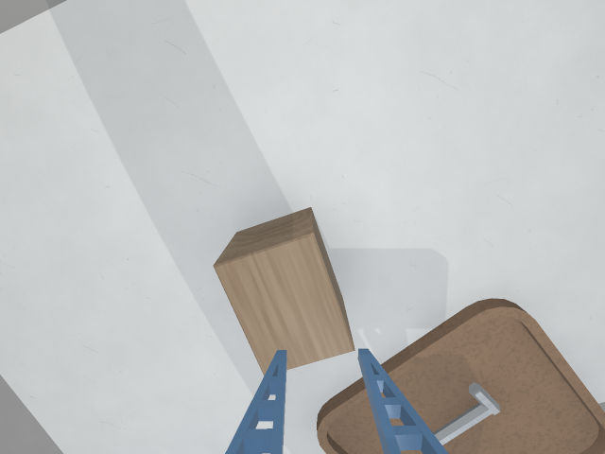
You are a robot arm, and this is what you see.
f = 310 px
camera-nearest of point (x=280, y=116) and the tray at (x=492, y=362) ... Point (x=280, y=116).
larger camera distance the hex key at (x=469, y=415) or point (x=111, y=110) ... The hex key at (x=469, y=415).
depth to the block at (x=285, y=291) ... 155 mm.
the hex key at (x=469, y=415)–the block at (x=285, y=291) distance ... 192 mm.
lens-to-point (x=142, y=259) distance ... 211 mm.
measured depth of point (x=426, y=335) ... 225 mm.
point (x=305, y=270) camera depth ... 151 mm.
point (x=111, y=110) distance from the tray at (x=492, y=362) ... 307 mm.
